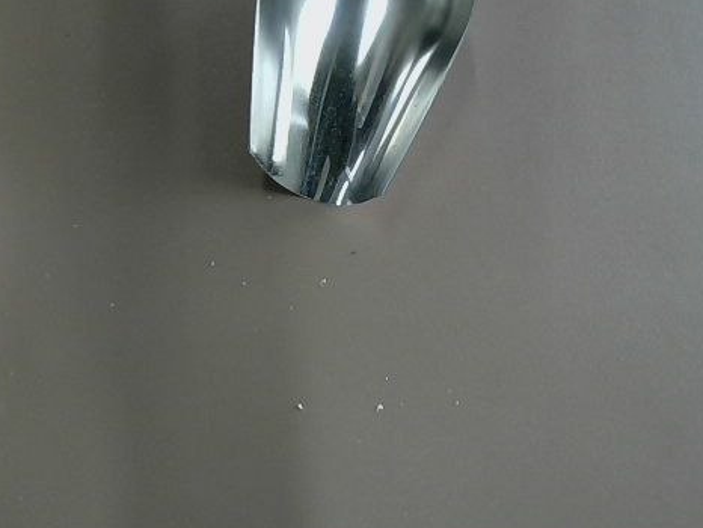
- depth reading for the spot at pixel (183, 303): 35.3 cm
- point-to-point distance the spot at pixel (83, 216)–the metal scoop at (356, 49): 16.0 cm
- the metal scoop at (356, 49) observed depth: 32.1 cm
- line length the spot at pixel (183, 303) to the spot at pixel (14, 501): 13.0 cm
- estimated depth of the spot at pixel (178, 447): 35.5 cm
- the spot at pixel (561, 503) depth estimate: 34.5 cm
- the spot at pixel (605, 527) depth value: 34.4 cm
- the spot at pixel (83, 216) depth from viewpoint: 35.4 cm
